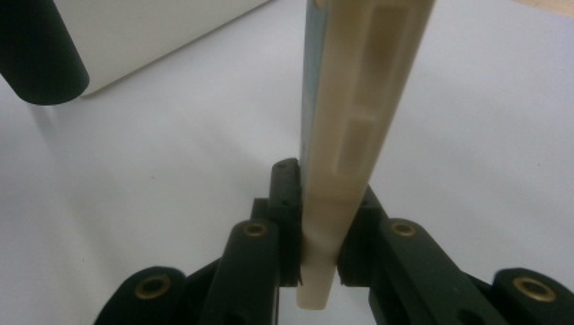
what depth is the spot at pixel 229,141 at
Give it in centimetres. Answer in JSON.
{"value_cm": 22.4}

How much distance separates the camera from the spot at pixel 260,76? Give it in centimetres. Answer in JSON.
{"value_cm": 26.2}

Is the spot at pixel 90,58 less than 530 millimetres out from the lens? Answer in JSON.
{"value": true}

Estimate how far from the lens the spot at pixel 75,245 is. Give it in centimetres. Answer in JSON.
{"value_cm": 18.9}

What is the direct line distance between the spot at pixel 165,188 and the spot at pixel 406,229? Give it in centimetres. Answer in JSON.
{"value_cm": 17.6}

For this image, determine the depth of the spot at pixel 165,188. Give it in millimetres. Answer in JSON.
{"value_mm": 207}

